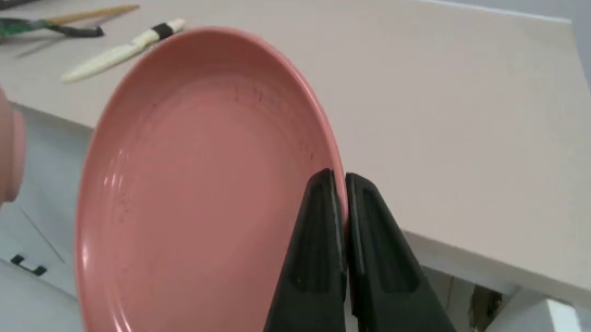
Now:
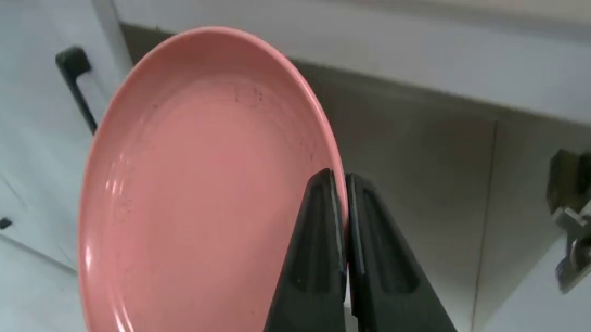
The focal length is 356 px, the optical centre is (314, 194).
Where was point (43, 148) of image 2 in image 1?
hidden
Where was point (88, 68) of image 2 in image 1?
hidden
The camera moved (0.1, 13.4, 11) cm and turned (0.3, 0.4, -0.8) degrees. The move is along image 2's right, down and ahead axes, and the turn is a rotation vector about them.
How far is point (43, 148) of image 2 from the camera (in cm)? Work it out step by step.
Match in image 1: hidden, so can't triangulate
Depth by eye ~ 40.9 cm
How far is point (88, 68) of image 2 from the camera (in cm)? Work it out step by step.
Match in image 1: hidden, so can't triangulate
Depth by eye ~ 29.4 cm
